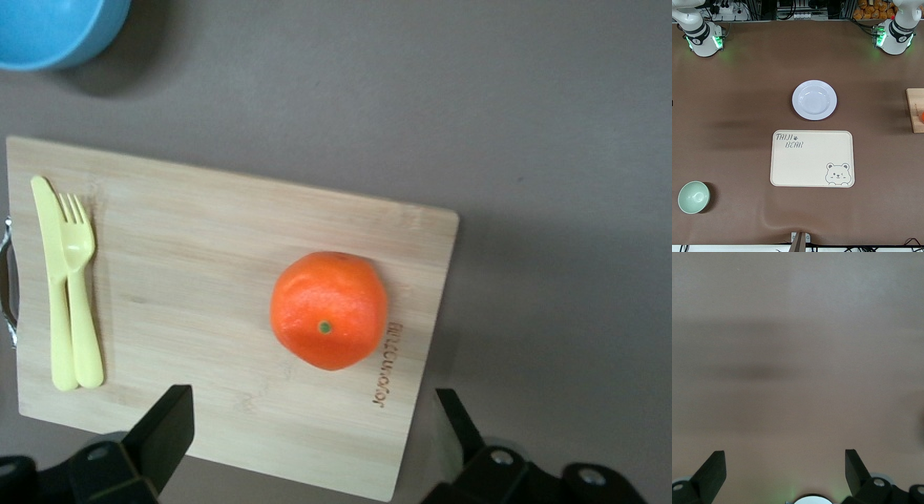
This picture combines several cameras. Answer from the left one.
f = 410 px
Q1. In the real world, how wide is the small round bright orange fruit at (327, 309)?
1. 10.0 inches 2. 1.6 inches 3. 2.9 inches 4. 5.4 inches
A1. 3

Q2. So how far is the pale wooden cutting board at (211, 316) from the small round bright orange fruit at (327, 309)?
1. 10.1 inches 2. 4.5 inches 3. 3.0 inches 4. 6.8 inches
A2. 2

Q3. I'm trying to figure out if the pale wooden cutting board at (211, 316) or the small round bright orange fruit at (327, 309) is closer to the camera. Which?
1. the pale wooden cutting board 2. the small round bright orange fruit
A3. 2

